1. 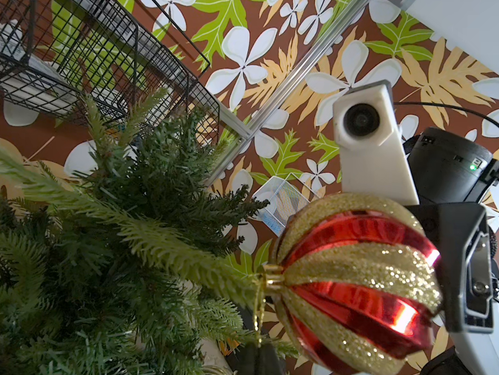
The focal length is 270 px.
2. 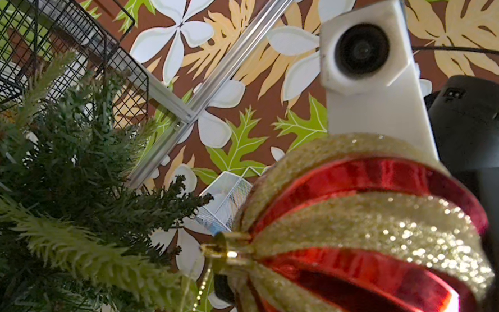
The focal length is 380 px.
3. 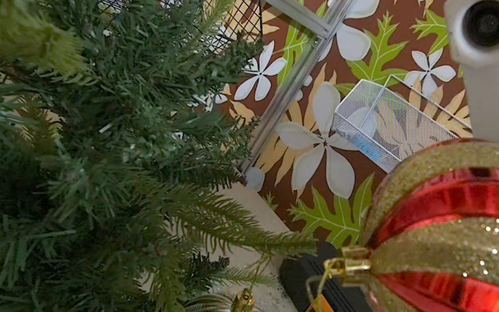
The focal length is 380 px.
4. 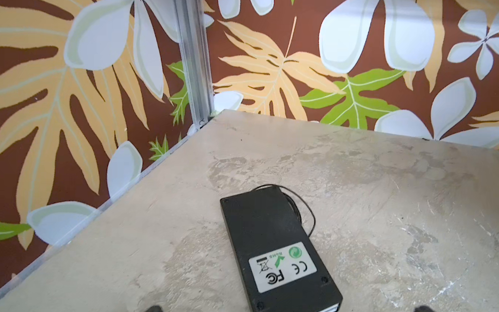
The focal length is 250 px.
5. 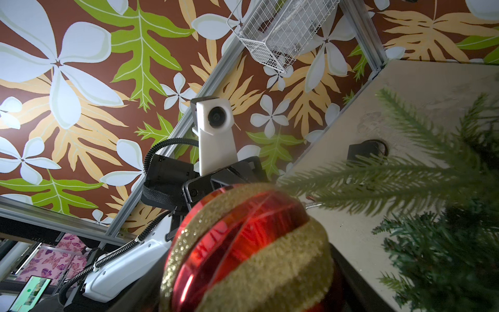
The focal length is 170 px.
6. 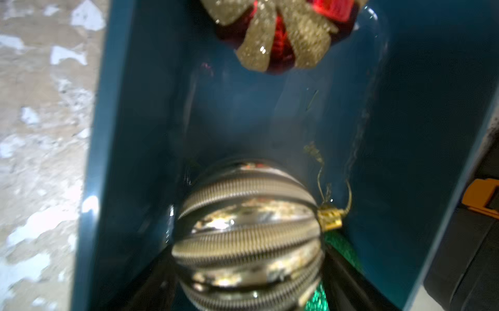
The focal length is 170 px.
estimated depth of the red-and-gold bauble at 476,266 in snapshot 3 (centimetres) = 8.6
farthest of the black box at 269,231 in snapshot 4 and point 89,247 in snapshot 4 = point 89,247 in snapshot 4
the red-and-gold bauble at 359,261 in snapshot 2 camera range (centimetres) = 9.5
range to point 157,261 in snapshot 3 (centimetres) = 19.7
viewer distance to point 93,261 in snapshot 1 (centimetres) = 18.5
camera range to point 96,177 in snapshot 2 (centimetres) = 22.6
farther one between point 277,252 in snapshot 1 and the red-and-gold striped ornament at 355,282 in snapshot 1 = point 277,252 in snapshot 1
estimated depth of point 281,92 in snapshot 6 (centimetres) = 12.2
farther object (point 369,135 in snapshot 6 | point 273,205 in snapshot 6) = point 369,135 in snapshot 6
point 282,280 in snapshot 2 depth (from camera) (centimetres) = 9.9
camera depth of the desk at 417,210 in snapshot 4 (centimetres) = 27.3
